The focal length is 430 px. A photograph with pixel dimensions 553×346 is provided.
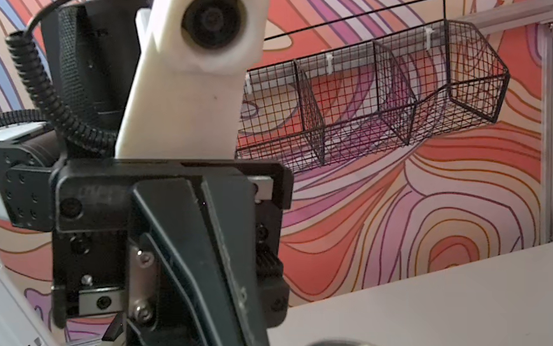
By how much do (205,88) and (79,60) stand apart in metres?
0.088

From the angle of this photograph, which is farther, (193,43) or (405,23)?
(405,23)

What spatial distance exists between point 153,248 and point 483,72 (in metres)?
0.676

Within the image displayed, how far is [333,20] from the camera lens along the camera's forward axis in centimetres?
67.2

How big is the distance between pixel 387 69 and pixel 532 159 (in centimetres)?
32.3

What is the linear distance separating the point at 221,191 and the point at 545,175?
81.5 centimetres

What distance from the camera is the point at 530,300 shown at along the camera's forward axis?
67.5cm

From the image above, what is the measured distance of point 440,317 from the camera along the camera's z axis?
67.6 cm

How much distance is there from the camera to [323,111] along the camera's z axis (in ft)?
2.310

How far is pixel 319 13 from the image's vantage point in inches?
26.23

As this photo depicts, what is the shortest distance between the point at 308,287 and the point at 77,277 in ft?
2.212

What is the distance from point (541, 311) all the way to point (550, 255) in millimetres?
149

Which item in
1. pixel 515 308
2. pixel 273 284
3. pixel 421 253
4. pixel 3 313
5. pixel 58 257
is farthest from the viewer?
pixel 421 253

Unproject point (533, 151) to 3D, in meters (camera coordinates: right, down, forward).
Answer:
(0.446, -0.035, 0.794)

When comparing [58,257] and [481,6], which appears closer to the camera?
[58,257]

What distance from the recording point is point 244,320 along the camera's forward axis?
11.7 centimetres

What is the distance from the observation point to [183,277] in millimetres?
131

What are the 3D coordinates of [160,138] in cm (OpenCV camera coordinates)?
(-4.8, -1.3, 17.0)

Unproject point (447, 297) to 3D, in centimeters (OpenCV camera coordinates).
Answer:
(26.8, 18.5, 71.2)

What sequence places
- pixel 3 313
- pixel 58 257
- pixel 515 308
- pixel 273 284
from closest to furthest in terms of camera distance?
pixel 58 257, pixel 273 284, pixel 3 313, pixel 515 308

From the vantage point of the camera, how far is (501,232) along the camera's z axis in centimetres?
83.2

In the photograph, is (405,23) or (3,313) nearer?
(3,313)

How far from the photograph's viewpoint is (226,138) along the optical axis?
18.1 cm
